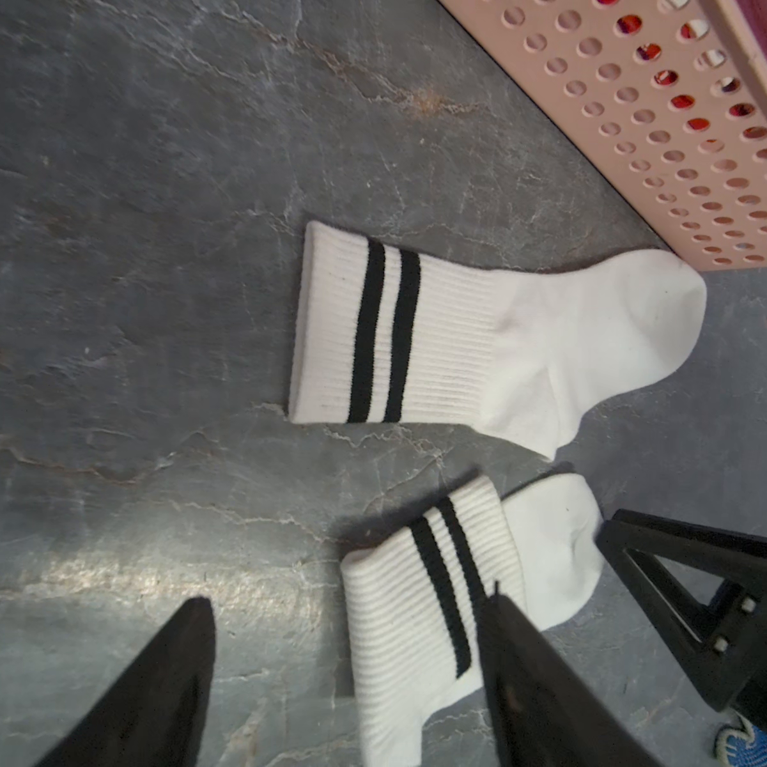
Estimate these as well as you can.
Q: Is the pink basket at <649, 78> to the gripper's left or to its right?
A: right
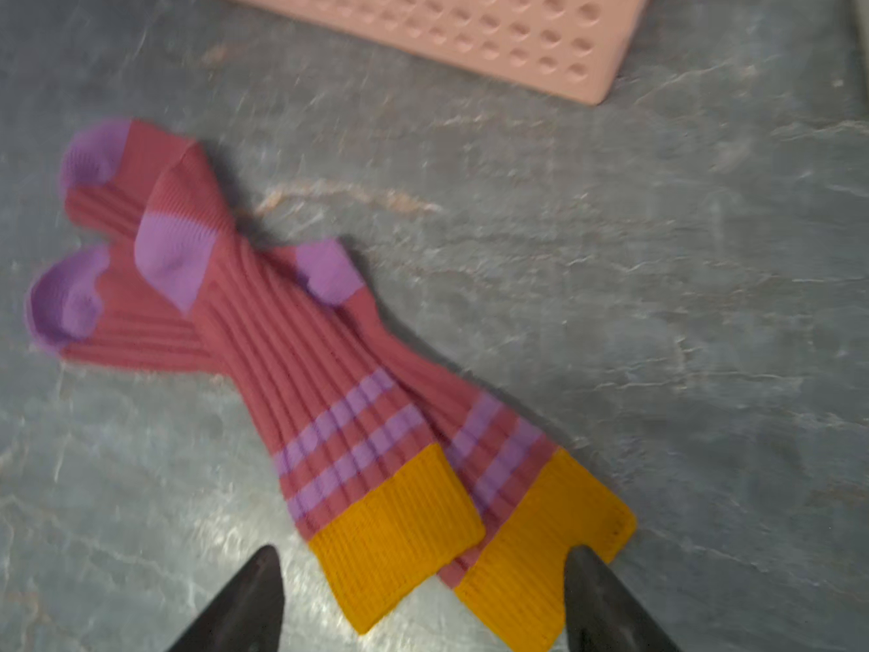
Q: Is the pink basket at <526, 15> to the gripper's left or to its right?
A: right
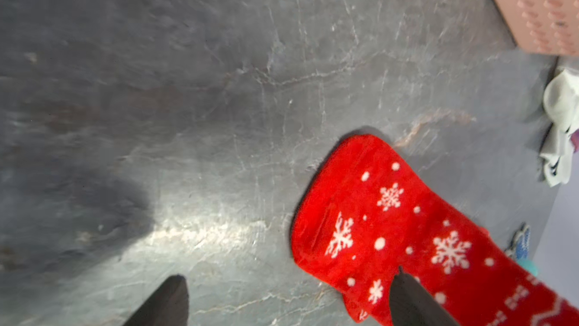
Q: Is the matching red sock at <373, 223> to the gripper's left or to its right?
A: right
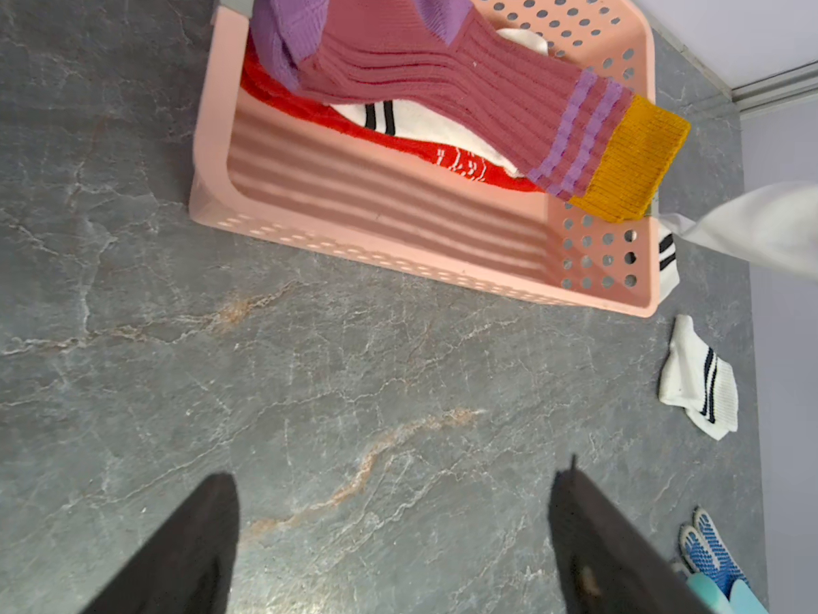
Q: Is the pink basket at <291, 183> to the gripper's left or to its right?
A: left
